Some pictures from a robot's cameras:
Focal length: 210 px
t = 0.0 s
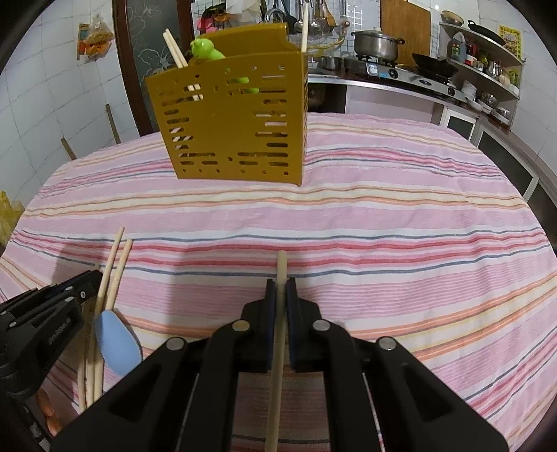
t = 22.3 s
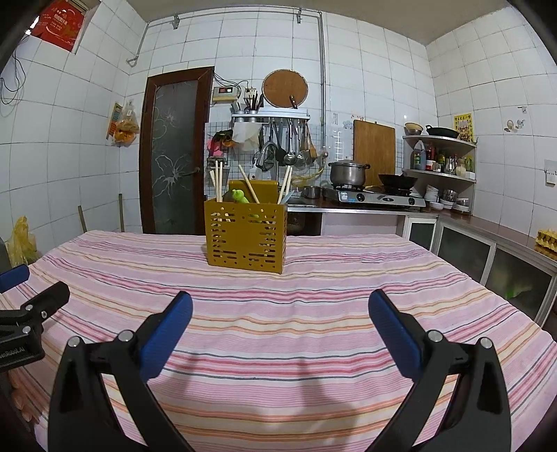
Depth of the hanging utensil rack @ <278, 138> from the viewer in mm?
It's 1537 mm away.
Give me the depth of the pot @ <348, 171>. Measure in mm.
Its depth is about 1303 mm.
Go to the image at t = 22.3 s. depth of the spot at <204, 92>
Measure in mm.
1444 mm, roughly.
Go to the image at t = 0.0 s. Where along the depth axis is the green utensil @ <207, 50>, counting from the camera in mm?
About 122 mm from the camera.
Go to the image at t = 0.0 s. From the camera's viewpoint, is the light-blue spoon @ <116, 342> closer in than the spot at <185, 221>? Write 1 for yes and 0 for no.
1
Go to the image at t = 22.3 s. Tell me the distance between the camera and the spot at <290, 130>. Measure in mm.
Looks like 1524 mm.
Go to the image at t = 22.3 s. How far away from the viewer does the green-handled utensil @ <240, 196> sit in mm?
Roughly 373 mm.
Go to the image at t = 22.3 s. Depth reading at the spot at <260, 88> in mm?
It's about 1476 mm away.
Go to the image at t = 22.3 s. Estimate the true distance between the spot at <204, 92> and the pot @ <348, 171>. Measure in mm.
Approximately 1316 mm.
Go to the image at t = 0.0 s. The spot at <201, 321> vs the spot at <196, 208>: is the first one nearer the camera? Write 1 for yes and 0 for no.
1
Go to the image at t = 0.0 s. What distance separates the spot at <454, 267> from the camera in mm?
Depth: 129 mm.
